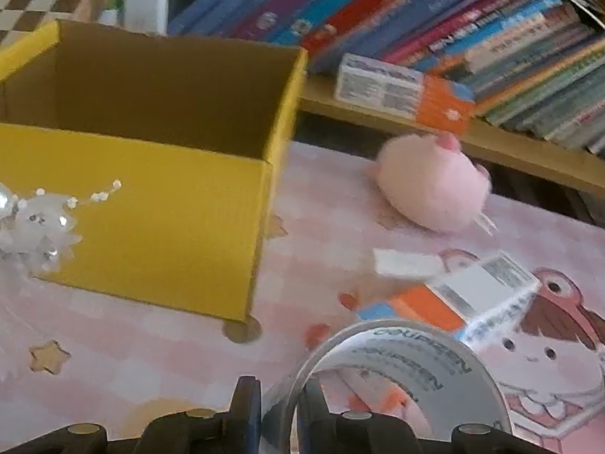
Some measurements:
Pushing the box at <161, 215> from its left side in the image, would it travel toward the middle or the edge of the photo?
the middle

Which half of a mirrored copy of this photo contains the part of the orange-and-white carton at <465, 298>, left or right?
left

